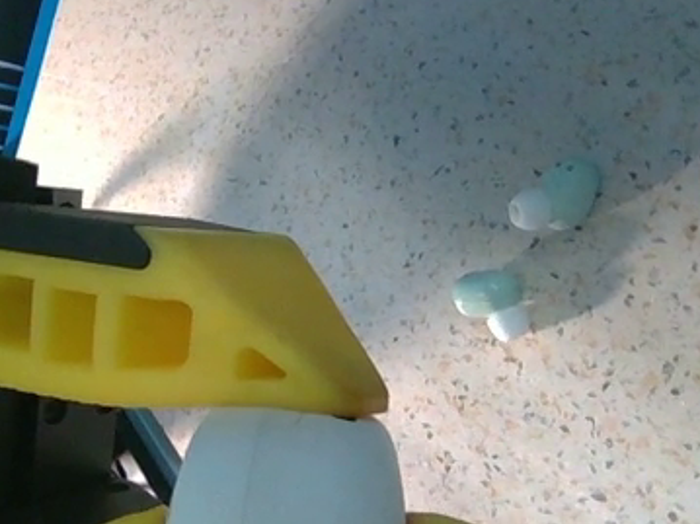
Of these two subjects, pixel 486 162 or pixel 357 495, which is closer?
pixel 357 495

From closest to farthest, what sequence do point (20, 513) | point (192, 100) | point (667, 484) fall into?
point (20, 513) < point (667, 484) < point (192, 100)

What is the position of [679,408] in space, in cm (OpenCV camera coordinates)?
(8.6, 3.9, 20.9)

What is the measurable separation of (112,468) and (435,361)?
130 mm

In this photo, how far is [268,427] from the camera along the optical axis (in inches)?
3.53

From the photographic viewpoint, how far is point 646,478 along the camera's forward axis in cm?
21.3

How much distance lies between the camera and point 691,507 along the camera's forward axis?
20.4 cm

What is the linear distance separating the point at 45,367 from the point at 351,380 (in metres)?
0.042

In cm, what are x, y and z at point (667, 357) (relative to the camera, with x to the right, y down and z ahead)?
(8.5, 2.6, 21.3)

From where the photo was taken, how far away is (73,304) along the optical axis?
0.337ft

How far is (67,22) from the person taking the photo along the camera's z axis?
21.22 inches

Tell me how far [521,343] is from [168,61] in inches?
10.84

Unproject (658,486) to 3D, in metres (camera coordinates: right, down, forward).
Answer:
(0.082, 0.060, 0.211)

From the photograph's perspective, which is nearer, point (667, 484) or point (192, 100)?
point (667, 484)

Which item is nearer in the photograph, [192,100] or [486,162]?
[486,162]

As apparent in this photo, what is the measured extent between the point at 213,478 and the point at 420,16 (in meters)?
0.239

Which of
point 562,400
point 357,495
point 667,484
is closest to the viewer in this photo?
point 357,495

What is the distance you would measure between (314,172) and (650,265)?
0.488 feet

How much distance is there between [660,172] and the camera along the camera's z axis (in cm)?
21.9

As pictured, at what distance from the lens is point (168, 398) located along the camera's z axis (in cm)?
9.9

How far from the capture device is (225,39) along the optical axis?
38.4 centimetres

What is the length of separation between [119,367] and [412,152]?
20.0 centimetres

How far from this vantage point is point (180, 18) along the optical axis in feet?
1.377
